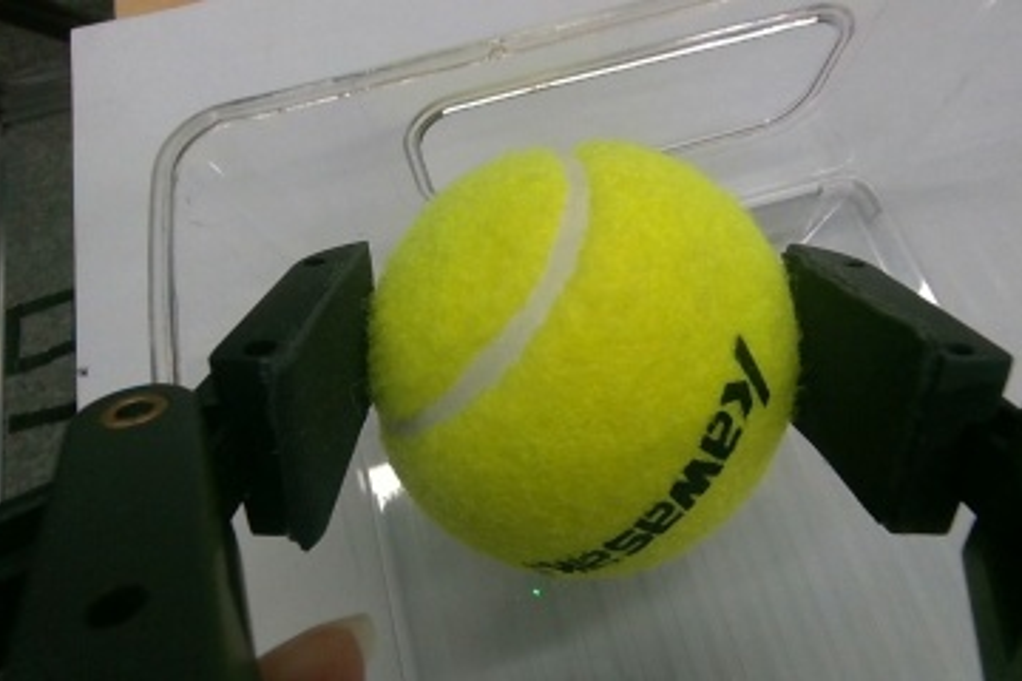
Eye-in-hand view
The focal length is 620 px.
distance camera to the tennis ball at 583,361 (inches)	3.0
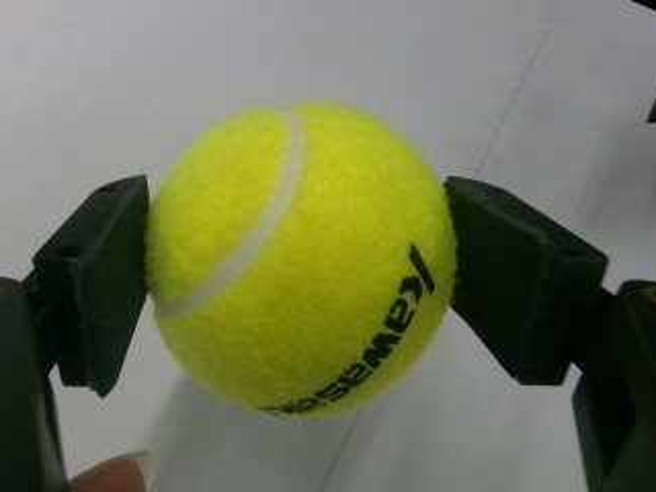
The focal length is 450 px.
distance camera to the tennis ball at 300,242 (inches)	3.1
